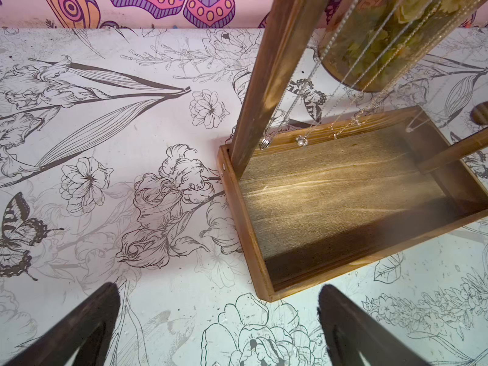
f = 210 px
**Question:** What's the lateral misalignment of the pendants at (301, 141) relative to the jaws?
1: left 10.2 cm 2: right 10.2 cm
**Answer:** 2

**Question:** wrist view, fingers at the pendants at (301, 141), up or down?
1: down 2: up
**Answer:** 2

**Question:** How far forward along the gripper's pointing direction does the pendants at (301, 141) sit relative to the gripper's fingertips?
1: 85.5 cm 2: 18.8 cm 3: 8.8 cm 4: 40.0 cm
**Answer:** 2

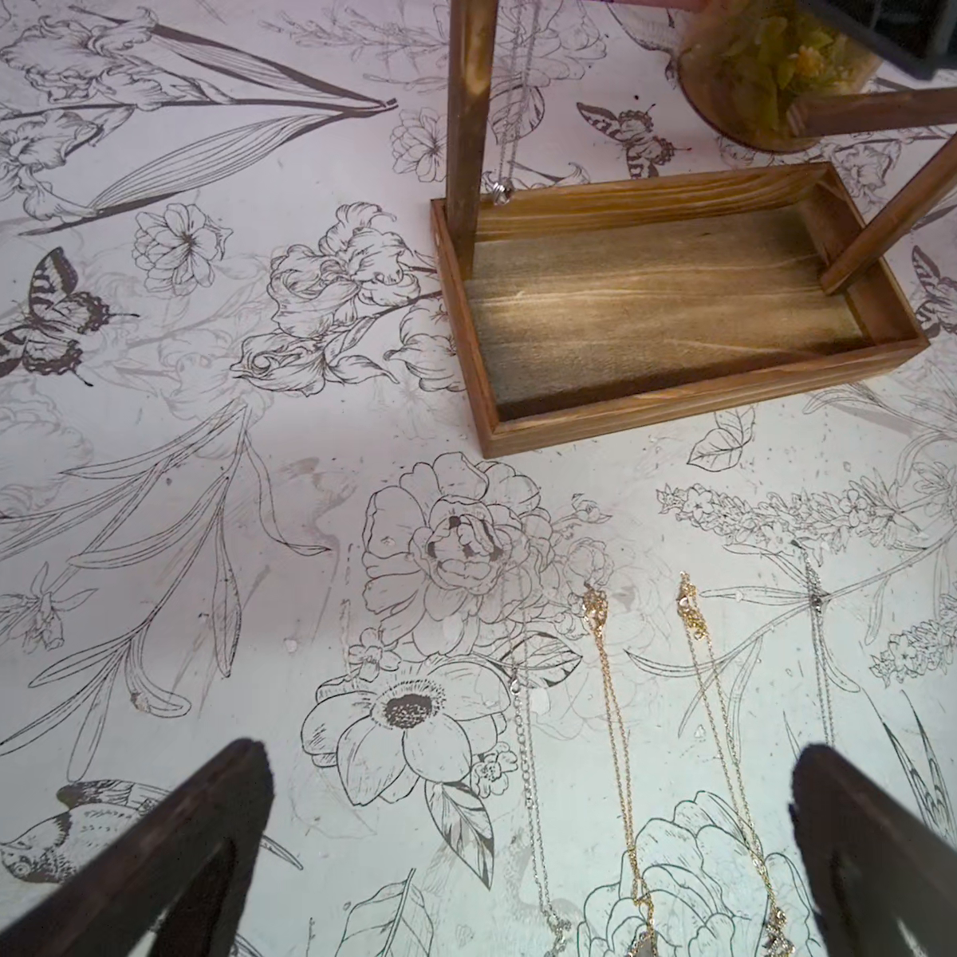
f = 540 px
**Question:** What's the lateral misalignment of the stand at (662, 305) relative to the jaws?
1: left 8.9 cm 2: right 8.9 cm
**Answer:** 2

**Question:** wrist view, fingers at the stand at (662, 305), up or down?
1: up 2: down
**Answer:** 1

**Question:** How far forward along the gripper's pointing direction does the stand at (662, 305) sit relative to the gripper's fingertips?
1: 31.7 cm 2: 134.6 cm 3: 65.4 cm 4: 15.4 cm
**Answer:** 1

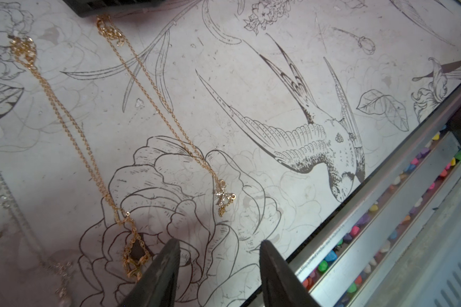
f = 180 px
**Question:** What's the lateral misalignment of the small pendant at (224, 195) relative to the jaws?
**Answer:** Right 0.2 cm

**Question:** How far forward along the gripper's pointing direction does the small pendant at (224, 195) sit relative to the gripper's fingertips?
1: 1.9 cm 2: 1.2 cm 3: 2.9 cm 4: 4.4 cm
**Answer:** 4

